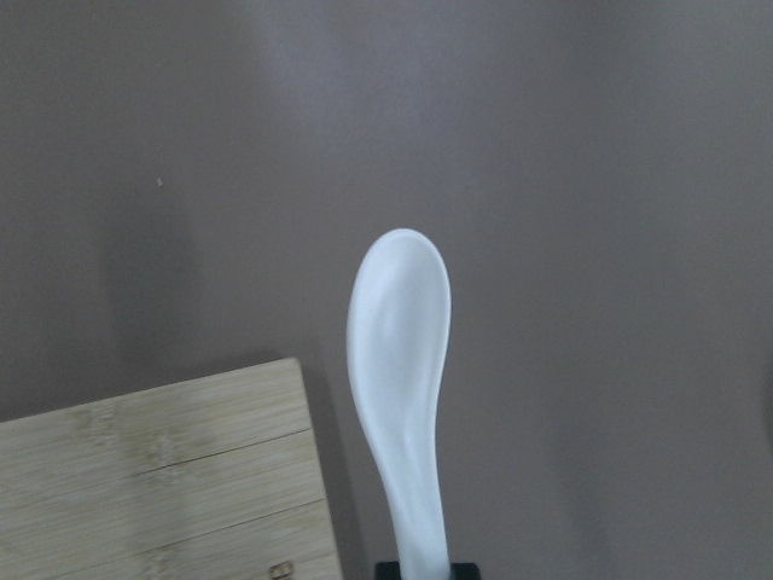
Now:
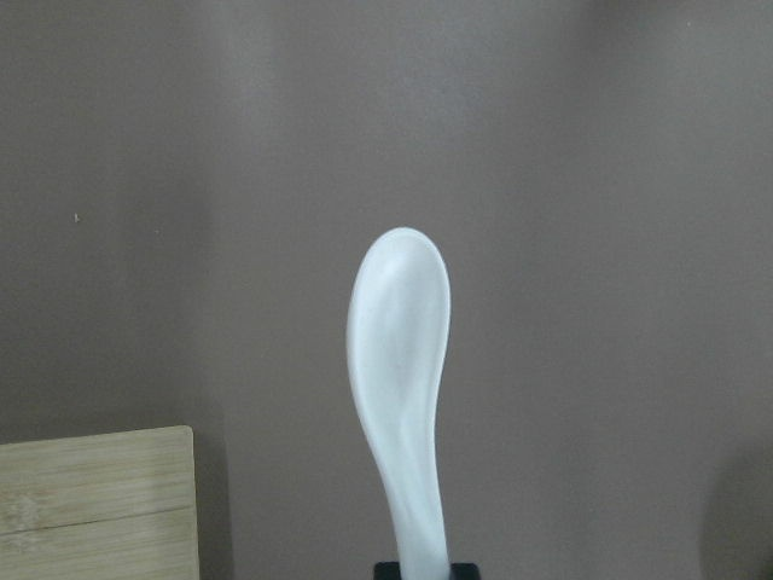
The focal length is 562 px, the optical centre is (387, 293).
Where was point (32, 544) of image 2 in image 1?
[174, 477]
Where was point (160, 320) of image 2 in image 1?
[248, 269]
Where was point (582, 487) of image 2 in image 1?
[653, 379]
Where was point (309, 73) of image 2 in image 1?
[344, 24]
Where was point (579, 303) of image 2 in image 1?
[625, 212]
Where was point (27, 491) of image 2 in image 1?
[161, 430]
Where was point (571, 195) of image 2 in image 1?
[604, 112]
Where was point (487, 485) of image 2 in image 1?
[566, 386]
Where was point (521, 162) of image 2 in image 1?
[553, 86]
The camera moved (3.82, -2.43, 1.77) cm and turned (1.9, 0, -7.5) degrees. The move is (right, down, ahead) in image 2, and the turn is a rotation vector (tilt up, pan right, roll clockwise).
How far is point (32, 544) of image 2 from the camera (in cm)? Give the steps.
Same point in image 1: (174, 477)
Lens distortion: small
With the camera's turn undone = (174, 477) rotated by (-1.9, 0, 7.5) degrees = (148, 468)
Parallax in x = 148 - 32 = 116 px
Pixels from centre = 148 - 387 = -239 px
Depth = (focal length * move right - pixels from centre * move ahead) / parallax = (562 * 3.82 - (-239) * 1.77) / 116 = (2146.84 - (-423.03)) / 116 = 2569.87 / 116 = 22.2 cm
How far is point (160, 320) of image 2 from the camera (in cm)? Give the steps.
Same point in image 1: (248, 269)
Lens distortion: small
With the camera's turn undone = (248, 269) rotated by (-1.9, 0, 7.5) degrees = (251, 270)
Parallax in x = 251 - 160 = 91 px
Pixels from centre = 251 - 387 = -136 px
Depth = (focal length * move right - pixels from centre * move ahead) / parallax = (562 * 3.82 - (-136) * 1.77) / 91 = (2146.84 - (-240.72)) / 91 = 2387.56 / 91 = 26.2 cm
